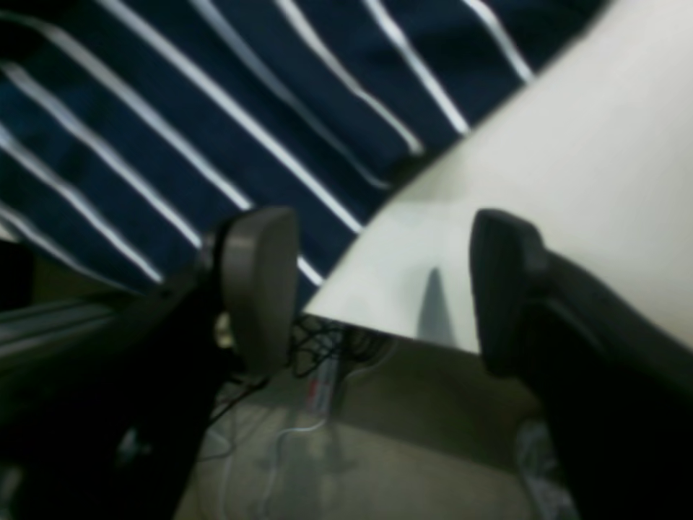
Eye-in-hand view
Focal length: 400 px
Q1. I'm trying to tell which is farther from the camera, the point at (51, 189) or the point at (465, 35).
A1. The point at (51, 189) is further.

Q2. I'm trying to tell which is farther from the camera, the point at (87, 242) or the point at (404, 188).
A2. The point at (87, 242) is further.

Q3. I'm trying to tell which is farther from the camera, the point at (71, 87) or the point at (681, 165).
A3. The point at (71, 87) is further.

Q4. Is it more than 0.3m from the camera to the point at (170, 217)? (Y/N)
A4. N

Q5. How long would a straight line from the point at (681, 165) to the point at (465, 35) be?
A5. Looks like 0.085m.

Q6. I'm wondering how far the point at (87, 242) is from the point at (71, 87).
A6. Looks like 0.070m.

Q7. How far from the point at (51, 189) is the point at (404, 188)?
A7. approx 0.169m

